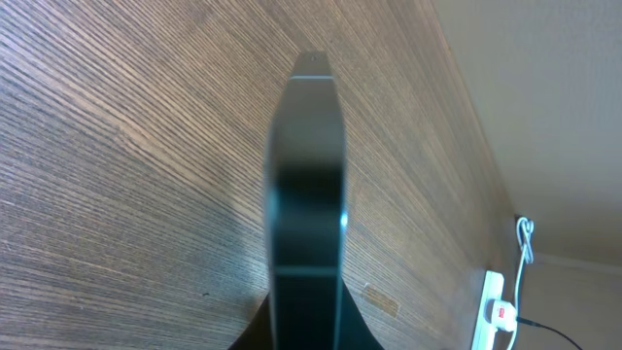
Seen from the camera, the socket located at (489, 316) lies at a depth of 60.2 cm.
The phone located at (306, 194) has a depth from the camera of 4.9 cm.
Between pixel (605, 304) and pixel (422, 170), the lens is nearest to pixel (422, 170).
